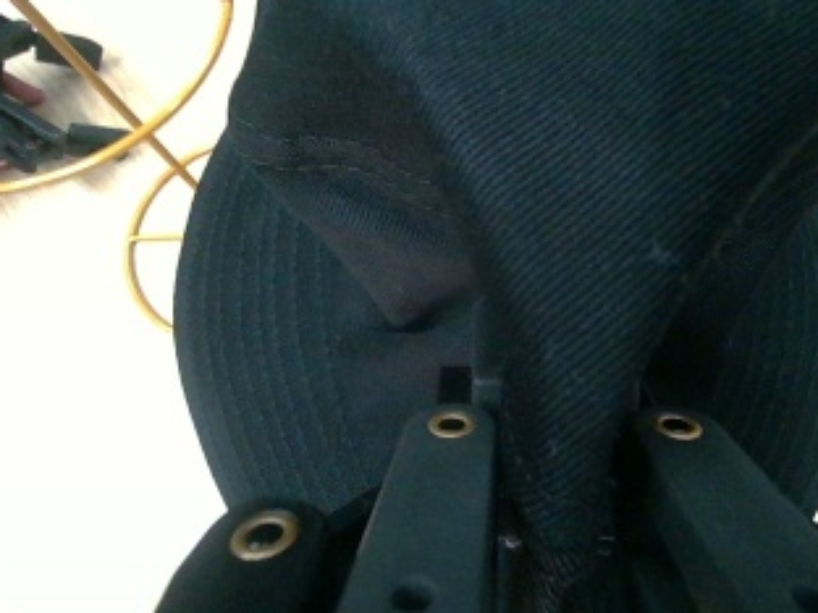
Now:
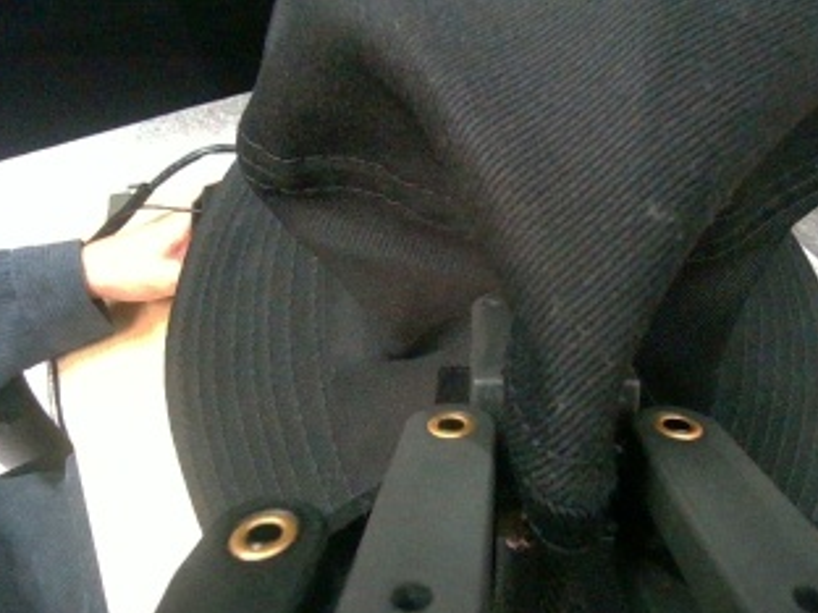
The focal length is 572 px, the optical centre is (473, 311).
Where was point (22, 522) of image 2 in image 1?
out of view
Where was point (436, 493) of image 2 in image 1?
moved
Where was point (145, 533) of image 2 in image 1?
out of view
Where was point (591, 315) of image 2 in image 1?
moved
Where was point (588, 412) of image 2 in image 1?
moved
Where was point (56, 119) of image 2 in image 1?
out of view
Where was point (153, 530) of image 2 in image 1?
out of view
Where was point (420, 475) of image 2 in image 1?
moved
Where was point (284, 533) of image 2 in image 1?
on the gripper
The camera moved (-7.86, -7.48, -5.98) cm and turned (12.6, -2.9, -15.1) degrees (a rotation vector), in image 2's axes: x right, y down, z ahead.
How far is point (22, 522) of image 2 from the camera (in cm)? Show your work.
Match in image 1: out of view, so can't triangulate
Depth: about 43.3 cm
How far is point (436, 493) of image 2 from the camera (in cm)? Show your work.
Match in image 1: it moved, so can't triangulate
Depth: about 6.3 cm
